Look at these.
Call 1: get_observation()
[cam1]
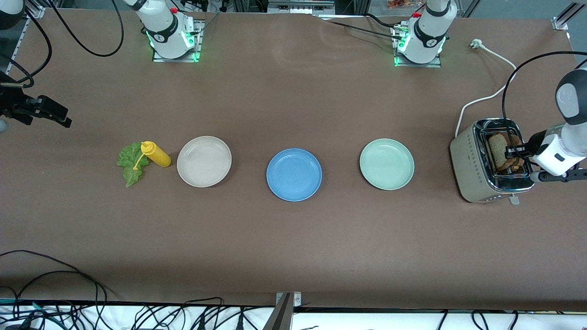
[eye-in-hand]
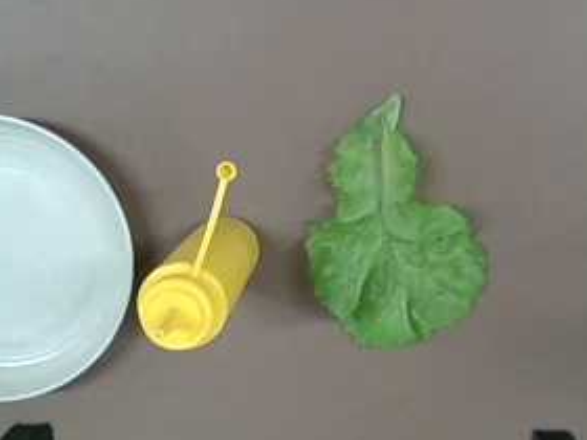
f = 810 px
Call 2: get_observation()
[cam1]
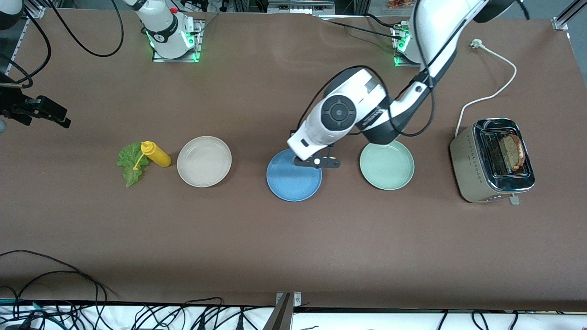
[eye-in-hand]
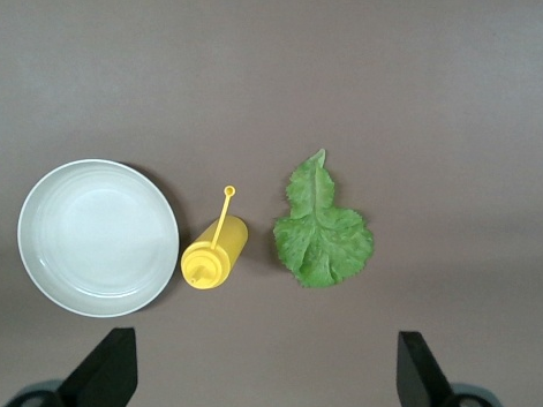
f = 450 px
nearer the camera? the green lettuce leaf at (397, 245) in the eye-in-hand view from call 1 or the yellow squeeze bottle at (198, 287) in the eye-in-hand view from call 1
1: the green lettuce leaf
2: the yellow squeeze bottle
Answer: 2
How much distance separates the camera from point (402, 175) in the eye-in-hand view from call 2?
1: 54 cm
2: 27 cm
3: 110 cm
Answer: 1
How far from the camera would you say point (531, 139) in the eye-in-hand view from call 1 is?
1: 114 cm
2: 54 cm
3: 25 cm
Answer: 2
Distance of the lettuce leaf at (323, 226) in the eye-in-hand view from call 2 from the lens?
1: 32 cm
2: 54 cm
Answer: 2
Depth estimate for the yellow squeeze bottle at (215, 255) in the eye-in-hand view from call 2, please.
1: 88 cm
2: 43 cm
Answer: 2
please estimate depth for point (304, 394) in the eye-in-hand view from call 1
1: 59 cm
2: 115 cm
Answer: 1
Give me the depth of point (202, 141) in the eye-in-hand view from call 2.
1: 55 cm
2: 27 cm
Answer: 1
